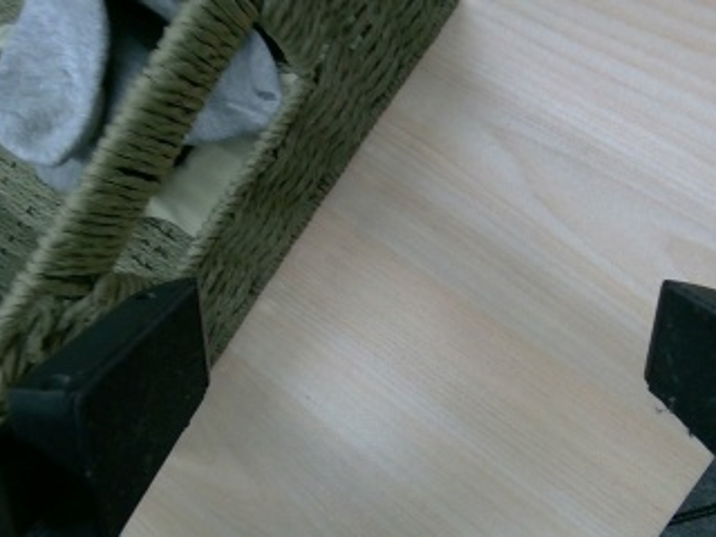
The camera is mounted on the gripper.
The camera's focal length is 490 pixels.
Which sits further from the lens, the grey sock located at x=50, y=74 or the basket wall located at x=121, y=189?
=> the grey sock
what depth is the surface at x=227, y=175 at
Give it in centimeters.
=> about 21.6 centimeters
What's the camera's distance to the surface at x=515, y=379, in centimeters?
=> about 19.8 centimeters
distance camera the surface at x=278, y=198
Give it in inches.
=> about 7.4 inches
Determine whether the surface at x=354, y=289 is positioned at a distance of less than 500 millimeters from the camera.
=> yes
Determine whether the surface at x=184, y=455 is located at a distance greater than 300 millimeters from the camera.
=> no
